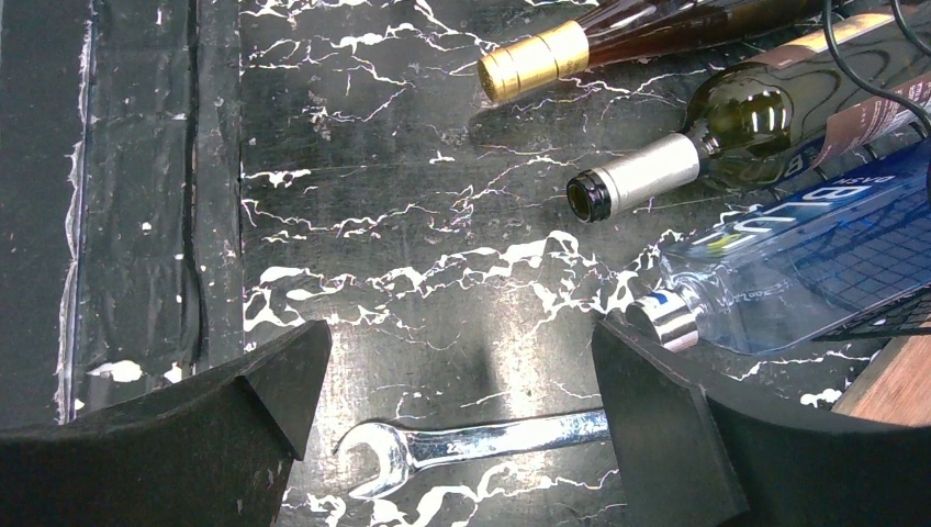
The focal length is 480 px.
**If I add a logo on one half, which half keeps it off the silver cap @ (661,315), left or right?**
left

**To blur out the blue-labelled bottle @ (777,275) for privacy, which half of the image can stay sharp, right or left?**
left

